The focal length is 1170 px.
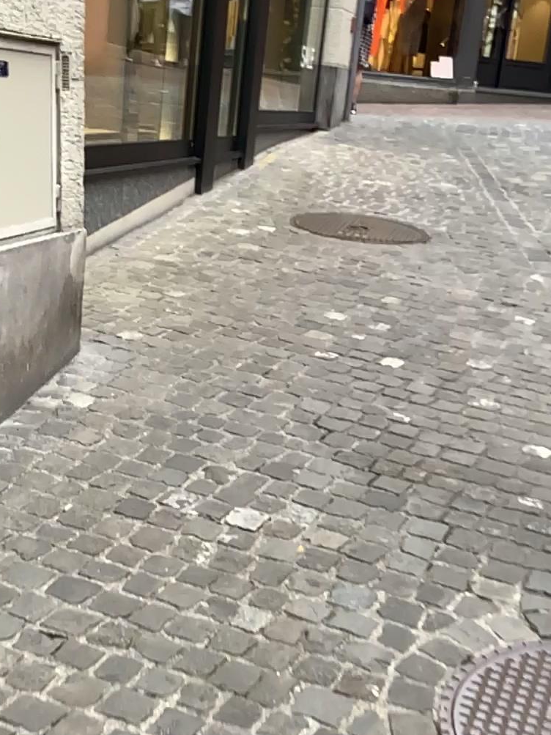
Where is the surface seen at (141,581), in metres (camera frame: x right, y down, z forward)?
(-0.30, 0.47, 2.55)

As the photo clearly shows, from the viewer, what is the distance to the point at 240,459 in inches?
126

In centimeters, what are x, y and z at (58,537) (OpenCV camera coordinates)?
(-51, 40, 270)

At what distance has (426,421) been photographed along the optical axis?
3.59 meters

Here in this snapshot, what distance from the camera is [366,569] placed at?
266 centimetres

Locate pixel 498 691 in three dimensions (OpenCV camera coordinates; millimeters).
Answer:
(440, 636, 2275)

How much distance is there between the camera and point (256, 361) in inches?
157

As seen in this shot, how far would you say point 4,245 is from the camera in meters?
3.12

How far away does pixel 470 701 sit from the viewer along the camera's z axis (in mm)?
2229

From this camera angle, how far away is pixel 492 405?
150 inches

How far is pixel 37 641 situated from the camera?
2.29m

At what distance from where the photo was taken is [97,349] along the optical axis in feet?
12.9
